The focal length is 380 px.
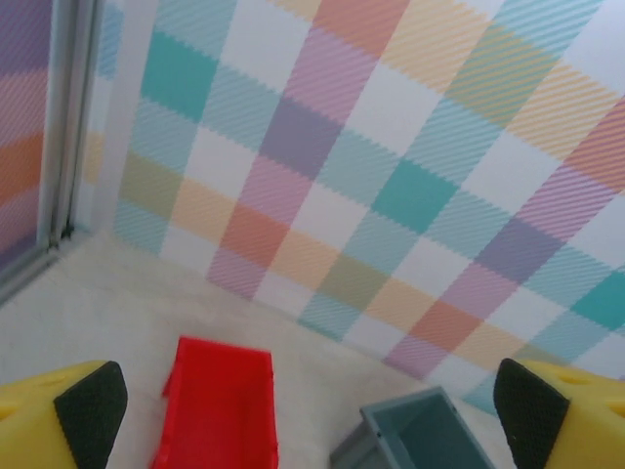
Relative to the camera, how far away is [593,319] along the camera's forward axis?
0.588 m

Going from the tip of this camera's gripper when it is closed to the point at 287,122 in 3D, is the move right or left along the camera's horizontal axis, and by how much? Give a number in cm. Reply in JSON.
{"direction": "left", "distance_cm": 2.6}

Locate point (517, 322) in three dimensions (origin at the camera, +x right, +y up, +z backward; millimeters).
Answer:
(338, -140, -611)

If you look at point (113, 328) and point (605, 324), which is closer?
point (113, 328)

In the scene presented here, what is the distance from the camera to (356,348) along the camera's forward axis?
2.250 ft

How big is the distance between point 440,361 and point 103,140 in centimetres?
65.5

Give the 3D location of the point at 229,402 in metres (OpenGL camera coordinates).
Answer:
(-0.101, -0.219, -0.502)

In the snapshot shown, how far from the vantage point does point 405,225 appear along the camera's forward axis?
55.2cm

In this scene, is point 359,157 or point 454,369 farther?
point 454,369

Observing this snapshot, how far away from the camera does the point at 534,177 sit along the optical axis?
0.490 meters

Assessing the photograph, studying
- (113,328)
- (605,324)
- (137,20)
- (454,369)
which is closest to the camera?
(137,20)

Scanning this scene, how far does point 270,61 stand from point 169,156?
0.658ft

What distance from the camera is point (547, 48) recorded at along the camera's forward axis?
0.416 m

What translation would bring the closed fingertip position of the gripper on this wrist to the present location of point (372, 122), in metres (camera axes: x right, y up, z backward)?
(0.083, 0.179, -0.393)

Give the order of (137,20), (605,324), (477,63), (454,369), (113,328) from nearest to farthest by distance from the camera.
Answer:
1. (477,63)
2. (137,20)
3. (113,328)
4. (605,324)
5. (454,369)

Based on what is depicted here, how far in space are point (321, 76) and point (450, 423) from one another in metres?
0.484

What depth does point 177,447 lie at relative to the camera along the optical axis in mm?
435

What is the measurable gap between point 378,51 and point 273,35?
125mm

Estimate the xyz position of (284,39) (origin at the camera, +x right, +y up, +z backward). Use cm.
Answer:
(-2.6, 23.3, -45.2)

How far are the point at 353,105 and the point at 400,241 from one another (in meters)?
0.210

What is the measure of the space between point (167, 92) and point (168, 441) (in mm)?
414

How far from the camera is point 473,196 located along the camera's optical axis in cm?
51.6

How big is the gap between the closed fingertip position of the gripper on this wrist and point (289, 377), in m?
0.514

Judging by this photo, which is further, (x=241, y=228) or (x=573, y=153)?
(x=241, y=228)

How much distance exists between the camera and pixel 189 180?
0.565 meters

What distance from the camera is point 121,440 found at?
0.418m

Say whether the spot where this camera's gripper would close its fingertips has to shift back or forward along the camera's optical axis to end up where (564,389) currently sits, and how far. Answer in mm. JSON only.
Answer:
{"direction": "back", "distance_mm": 22}
